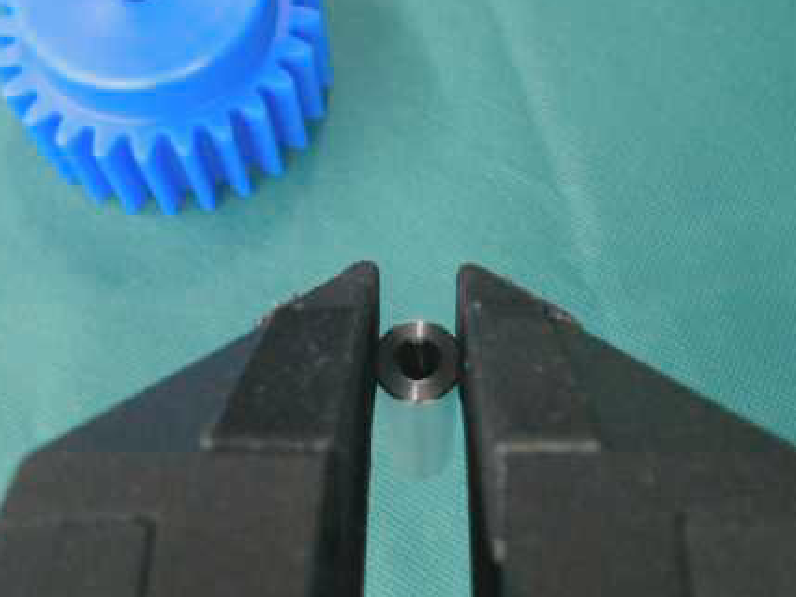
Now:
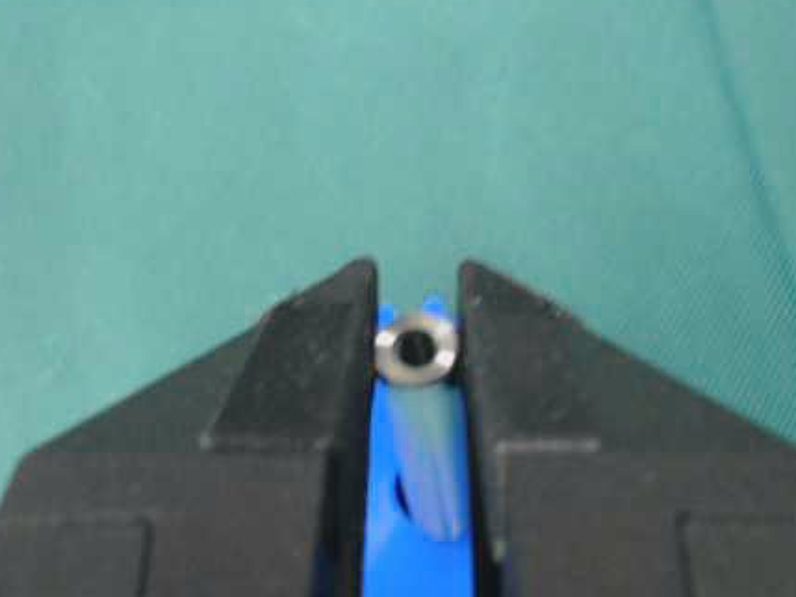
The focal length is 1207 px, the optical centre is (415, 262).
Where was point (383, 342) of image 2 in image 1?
moved
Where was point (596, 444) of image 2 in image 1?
on the gripper
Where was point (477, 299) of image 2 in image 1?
on the gripper
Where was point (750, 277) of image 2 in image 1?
out of view
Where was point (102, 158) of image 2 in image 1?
out of view
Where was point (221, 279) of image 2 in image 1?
out of view
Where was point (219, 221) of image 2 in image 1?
out of view
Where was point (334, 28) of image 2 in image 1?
out of view
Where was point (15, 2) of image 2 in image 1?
out of view
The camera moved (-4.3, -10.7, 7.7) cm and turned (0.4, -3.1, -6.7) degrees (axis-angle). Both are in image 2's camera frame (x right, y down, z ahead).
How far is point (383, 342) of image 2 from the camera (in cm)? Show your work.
In image 1: it moved, so can't triangulate
Estimated depth: about 14.0 cm
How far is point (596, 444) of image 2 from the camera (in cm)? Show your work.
In image 1: it moves with the camera, so can't triangulate
Estimated depth: about 9.8 cm
